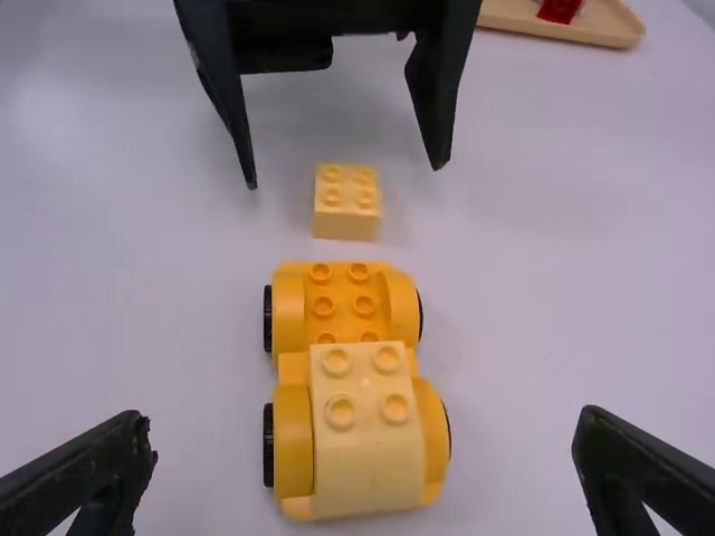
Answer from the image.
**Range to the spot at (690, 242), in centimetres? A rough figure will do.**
It's 26 centimetres away.

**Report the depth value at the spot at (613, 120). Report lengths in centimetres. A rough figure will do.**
It's roughly 34 centimetres from the lens.

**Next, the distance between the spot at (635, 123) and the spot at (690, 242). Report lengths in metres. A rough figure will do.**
approx 0.13 metres

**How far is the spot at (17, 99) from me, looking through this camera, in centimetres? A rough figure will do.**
Roughly 25 centimetres.

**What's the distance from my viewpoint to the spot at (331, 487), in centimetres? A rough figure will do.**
I'd say 13 centimetres.

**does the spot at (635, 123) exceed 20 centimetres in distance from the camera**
yes

